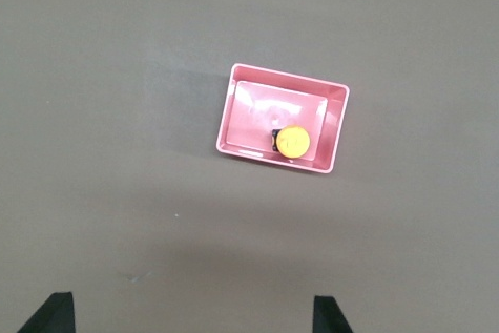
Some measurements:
the yellow button near x=292, y=140 real width (cm) = 3.7
camera-to-pink box near x=267, y=99 distance (cm) = 55.8
dist the yellow button near x=292, y=140 to the pink box near x=267, y=99 (cm) = 9.9
